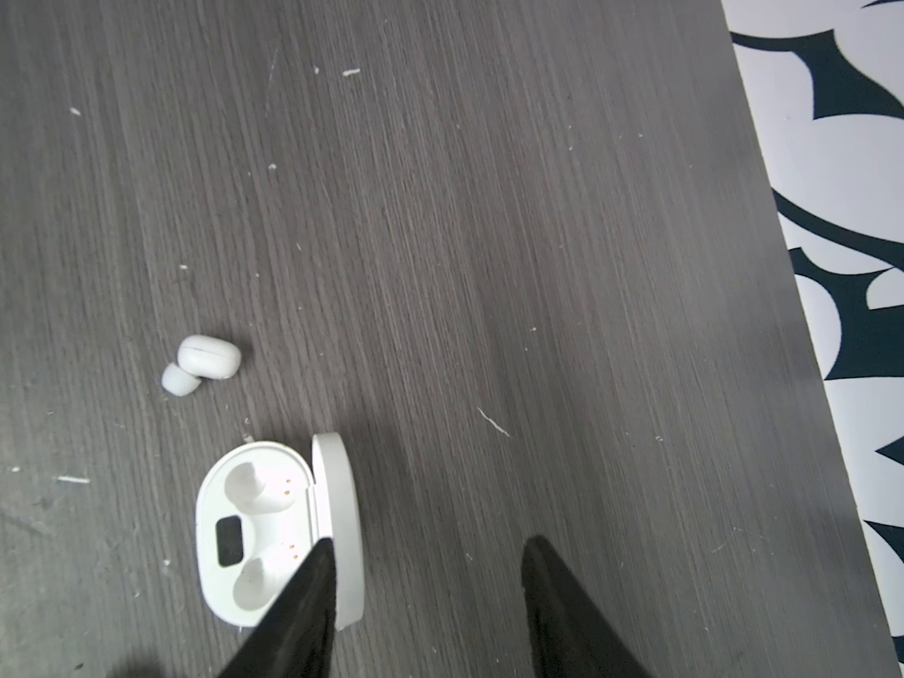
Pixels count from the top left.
From the gripper, is the white charging case at pixel [269, 507] toward the right or left edge of the image?

left

After a forward step of 10 cm, would the gripper's fingertips sit beyond the glossy two-lobed white earbud at pixel [206, 355]?

yes

What displacement of the glossy two-lobed white earbud at pixel [206, 355], in camera-frame left/right, up/down and forward/back, would make it coincide with the white charging case at pixel [269, 507]?

right by 2.6 cm, then down by 5.3 cm, then back by 0.5 cm

